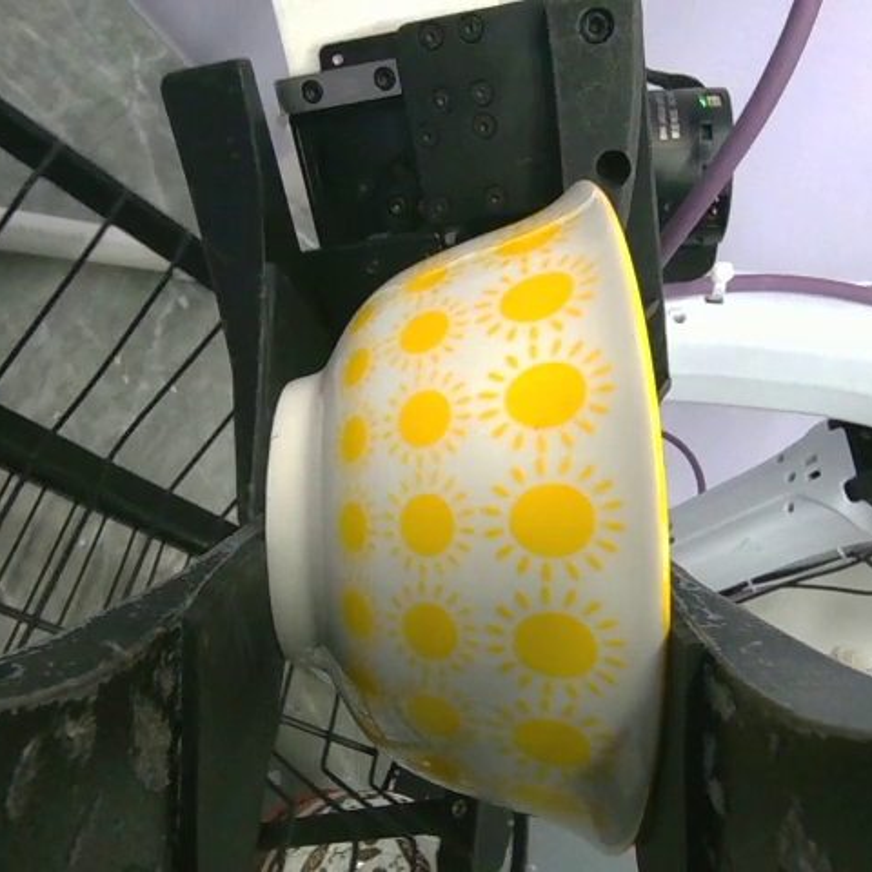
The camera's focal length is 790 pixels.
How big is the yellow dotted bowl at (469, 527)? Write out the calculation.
Actual size ≈ 8.5 cm
Edge pixels: (467, 242), (467, 792)
Size in the image = 792 − 242 = 550 px
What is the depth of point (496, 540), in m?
0.10
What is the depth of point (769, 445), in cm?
80.6
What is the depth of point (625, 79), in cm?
16.8
